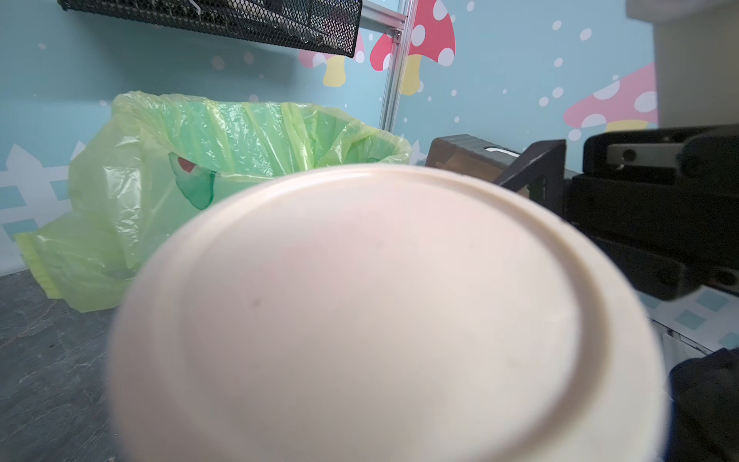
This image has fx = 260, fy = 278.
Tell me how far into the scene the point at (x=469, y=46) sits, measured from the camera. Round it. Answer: That's 65 cm.
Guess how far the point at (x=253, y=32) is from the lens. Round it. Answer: Looks like 35 cm.
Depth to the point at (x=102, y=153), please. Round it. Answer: 16 cm from the camera.
